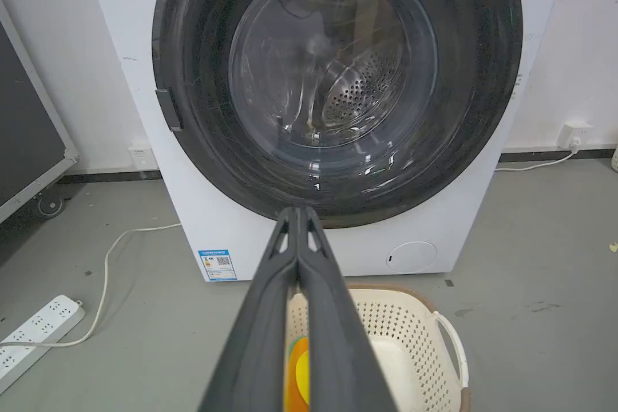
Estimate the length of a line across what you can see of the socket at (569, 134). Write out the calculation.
True size ≈ 10.5 cm
Edges: (560, 132), (587, 138)
Size in pixels = √((587 - 560)² + (138 - 132)²) = 28 px
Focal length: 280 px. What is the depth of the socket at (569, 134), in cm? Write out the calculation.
Distance = focal length · true size / size in pixels = 280 · 10.5 / 28 = 105.0 cm
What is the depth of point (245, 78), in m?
0.429
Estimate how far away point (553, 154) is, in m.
1.067
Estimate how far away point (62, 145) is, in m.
0.995
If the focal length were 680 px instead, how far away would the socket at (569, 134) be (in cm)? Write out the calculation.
Distance = focal length · true size / size in pixels = 680 · 10.5 / 28 = 255.0 cm
